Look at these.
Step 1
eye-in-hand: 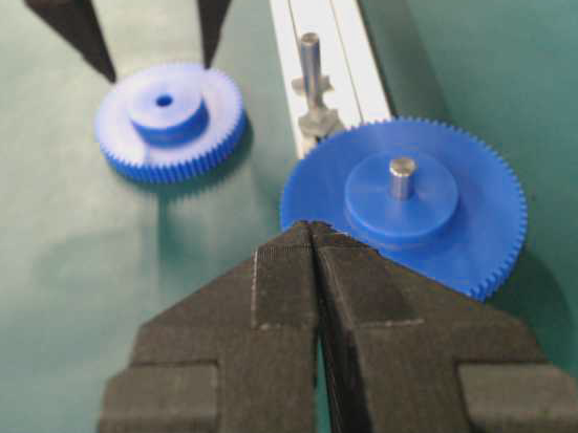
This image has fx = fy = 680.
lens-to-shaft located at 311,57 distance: 39.0 centimeters
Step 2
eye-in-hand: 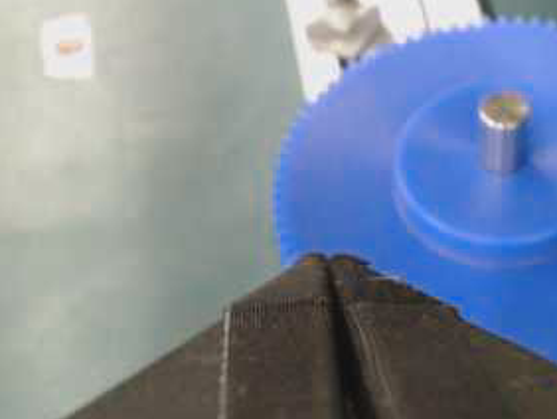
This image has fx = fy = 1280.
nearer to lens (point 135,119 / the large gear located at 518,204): the large gear located at 518,204
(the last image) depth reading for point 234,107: 44.0 centimeters
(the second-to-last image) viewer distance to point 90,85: 51.1 centimeters
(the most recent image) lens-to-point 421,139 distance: 33.7 centimeters
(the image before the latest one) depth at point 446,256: 32.0 centimeters
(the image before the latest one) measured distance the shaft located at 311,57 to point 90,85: 20.2 centimeters
